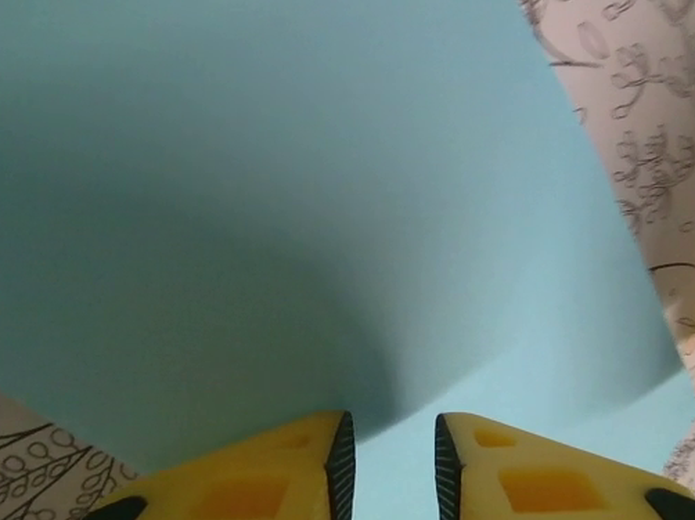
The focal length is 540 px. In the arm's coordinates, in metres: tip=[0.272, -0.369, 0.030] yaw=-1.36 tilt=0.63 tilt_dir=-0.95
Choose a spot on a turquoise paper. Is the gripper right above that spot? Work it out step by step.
Turquoise paper: at (256, 155)
Spot straight below the gripper: (361, 408)
Error right in the image ≈ -0.017 m
Error up in the image ≈ 0.049 m
Image right, in the arm's axes = (cos(yaw), sin(yaw)) = (cos(-1.36), sin(-1.36)) = (0.209, -0.978)
Image up, in the arm's axes = (-sin(yaw), cos(yaw)) = (0.978, 0.209)
Move = error right · image right + error up · image up = -0.017 · (0.209, -0.978) + 0.049 · (0.978, 0.209) = (0.044, 0.027) m
Goal = tip + move = (0.272, -0.369) + (0.044, 0.027) = (0.316, -0.342) m
Distance to move = √(0.044² + 0.027²) = 0.052 m
Lined up (within 0.02 m)? 0.052 ≥ 0.02, so no
